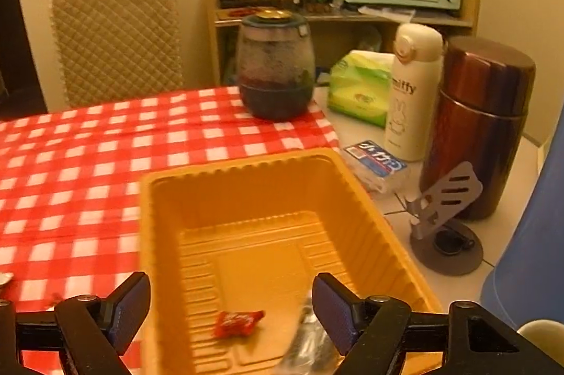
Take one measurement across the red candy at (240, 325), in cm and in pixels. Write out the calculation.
Real size: about 3.7 cm
Endpoints: (214, 326), (258, 325)
Apparent size = sqrt((258 - 214)^2 + (326 - 325)^2) = 44 px
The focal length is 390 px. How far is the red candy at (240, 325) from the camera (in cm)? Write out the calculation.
Depth = focal length * real size / apparent size = 390 * 3.7 / 44 = 32.8 cm
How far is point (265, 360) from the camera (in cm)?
29.8
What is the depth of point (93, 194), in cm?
49.9
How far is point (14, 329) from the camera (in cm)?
7.2
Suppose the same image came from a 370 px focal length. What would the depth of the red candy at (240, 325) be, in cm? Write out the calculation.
Depth = focal length * real size / apparent size = 370 * 3.7 / 44 = 31.1 cm
